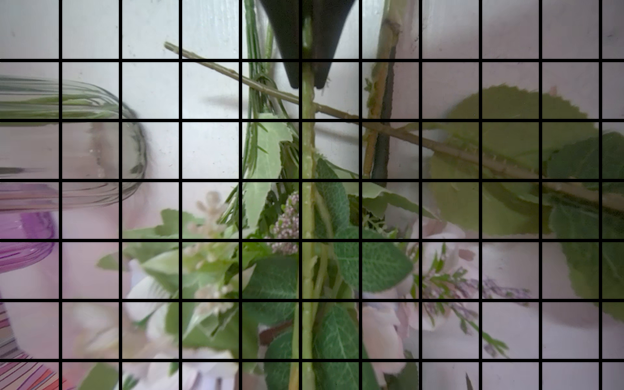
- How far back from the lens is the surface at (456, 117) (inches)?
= 4.5
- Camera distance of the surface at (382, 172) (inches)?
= 4.9
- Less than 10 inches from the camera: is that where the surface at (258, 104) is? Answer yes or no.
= Yes.
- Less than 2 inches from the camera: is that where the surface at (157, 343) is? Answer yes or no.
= No.
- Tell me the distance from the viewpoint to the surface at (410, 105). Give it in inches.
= 5.0
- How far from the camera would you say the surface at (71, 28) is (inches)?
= 8.6
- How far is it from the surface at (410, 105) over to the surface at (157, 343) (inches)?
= 6.3
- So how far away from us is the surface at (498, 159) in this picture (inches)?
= 4.1
